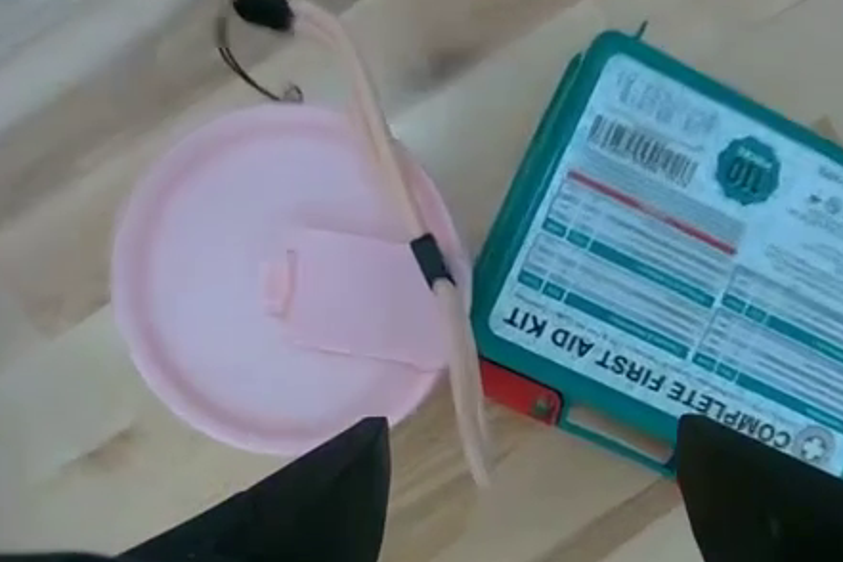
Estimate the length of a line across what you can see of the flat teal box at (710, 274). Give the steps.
Real size ≈ 12.7 cm
Edges: (623, 455), (786, 119)
Apparent size = √((786 - 623)² + (455 - 119)²) = 373 px
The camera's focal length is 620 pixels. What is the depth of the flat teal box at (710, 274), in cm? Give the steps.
Depth = focal length · real size / apparent size = 620 · 12.7 / 373 = 21.1 cm
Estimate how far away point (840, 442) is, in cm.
20.9
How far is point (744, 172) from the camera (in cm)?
19.8
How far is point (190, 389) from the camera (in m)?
0.159
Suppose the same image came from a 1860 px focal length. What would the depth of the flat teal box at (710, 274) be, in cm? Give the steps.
Depth = focal length · real size / apparent size = 1860 · 12.7 / 373 = 63.3 cm
